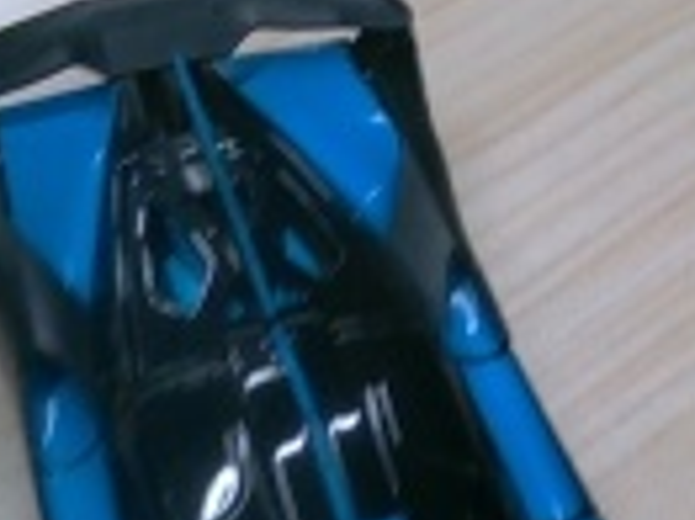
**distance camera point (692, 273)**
0.188 m

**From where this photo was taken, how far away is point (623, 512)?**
0.163 m

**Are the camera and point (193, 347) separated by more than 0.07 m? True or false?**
true

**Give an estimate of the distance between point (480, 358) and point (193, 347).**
0.035 m

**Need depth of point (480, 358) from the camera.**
0.143 m

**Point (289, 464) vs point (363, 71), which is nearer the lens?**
point (289, 464)

